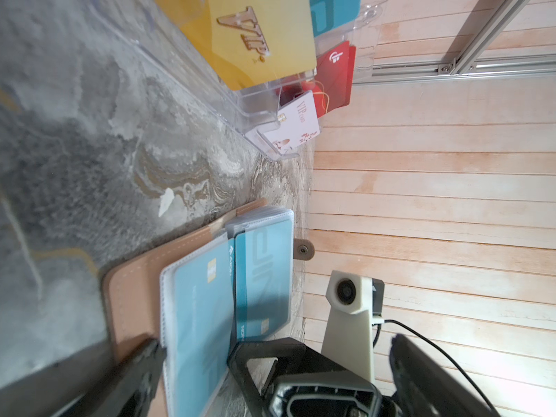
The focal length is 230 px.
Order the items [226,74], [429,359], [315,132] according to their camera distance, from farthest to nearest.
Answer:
[315,132] → [226,74] → [429,359]

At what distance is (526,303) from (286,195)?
2.590ft

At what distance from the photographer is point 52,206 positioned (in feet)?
0.200

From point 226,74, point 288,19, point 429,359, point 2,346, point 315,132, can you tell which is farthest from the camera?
point 315,132

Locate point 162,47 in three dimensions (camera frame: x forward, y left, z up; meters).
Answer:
(0.095, 0.047, 0.060)

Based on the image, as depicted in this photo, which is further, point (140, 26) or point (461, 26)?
point (461, 26)

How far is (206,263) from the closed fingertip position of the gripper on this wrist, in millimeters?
50

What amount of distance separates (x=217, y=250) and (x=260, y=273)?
4.8cm

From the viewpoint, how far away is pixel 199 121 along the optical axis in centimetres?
12.4

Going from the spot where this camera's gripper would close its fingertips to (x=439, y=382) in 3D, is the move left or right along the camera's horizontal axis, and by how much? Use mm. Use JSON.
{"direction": "right", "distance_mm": 49}

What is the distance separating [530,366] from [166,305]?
1.004m

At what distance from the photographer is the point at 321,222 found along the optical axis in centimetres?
77.5

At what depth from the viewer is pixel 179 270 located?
0.099 meters

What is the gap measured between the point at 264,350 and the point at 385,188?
674 mm

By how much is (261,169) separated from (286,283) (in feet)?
0.336

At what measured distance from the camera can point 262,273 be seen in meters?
0.166

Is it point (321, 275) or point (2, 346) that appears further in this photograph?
point (321, 275)

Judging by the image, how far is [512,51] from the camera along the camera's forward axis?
0.621m

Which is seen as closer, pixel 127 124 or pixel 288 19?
pixel 127 124

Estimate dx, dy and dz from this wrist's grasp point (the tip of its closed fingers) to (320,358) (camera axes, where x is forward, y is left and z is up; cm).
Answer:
(10.1, -3.8, -6.4)

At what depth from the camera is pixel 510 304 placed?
26.09 inches

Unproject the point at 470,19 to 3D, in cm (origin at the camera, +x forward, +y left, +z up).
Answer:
(54.2, -42.9, 39.3)

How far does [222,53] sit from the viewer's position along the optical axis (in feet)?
0.390

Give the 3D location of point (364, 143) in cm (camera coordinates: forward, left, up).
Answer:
(74.8, -27.2, 18.9)

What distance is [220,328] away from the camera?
137 mm

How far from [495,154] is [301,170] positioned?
60.1cm

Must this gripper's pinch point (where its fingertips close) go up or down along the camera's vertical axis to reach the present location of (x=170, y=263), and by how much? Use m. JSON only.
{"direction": "up", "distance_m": 0.031}
